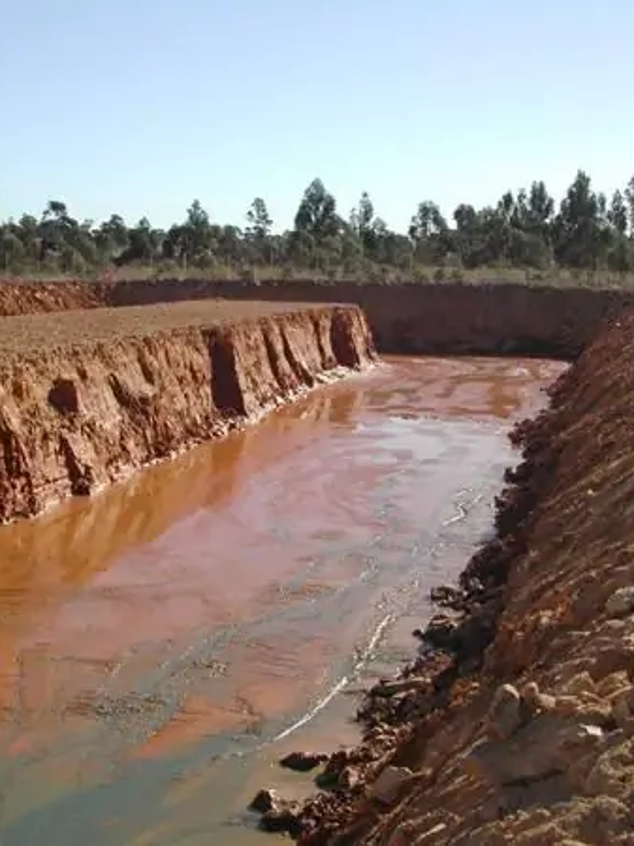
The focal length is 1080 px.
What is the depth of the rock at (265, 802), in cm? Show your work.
Edge pixels: (250, 802), (281, 802)
Actual span: about 26.5 cm
Span in pixels = 281 - 250 = 31 px
Depth = focal length * actual span / span in pixels = 1080 * 26.5 / 31 = 923.2 cm
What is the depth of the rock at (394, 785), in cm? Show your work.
Edge pixels: (405, 767), (378, 802)
Actual span: about 32.4 cm
Span in pixels = sqrt((405 - 378)^2 + (802 - 767)^2) = 44 px
Depth = focal length * actual span / span in pixels = 1080 * 32.4 / 44 = 795.3 cm
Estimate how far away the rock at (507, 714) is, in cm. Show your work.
Edge pixels: (514, 686), (497, 737)
Actual span: about 31.1 cm
Span in pixels = sqrt((514 - 497)^2 + (737 - 686)^2) = 54 px
Depth = focal length * actual span / span in pixels = 1080 * 31.1 / 54 = 622.0 cm
